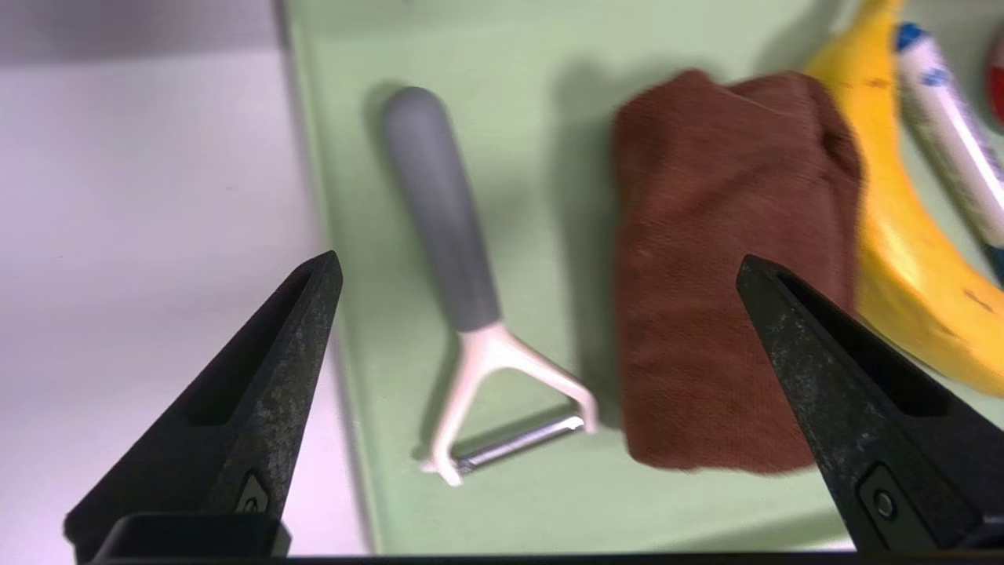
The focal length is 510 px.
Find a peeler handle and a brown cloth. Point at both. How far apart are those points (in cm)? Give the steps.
Peeler handle: pixel (416, 122), depth: about 16.5 cm
Brown cloth: pixel (737, 163), depth: about 14.6 cm
Offset across the image: about 9.8 cm
Depth offset = 16.5 - 14.6 = 1.9 cm
Distance = sqrt(offset across the image^2 + depth offset^2) = sqrt(9.8^2 + 1.9^2) = 10.0 cm
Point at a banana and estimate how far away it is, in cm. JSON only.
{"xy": [929, 303], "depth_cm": 18.3}
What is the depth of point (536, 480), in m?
0.207
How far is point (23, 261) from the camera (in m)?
0.172
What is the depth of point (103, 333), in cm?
17.8
